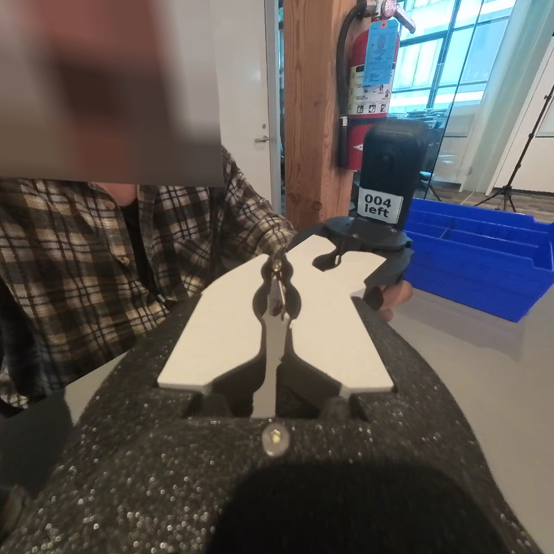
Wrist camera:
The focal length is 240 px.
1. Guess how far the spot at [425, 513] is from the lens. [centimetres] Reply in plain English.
Somewhere near 4.1cm.
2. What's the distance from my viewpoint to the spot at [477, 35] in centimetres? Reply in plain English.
Somewhere near 307.0cm.
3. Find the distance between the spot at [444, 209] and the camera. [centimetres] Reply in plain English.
Roughly 50.7cm.
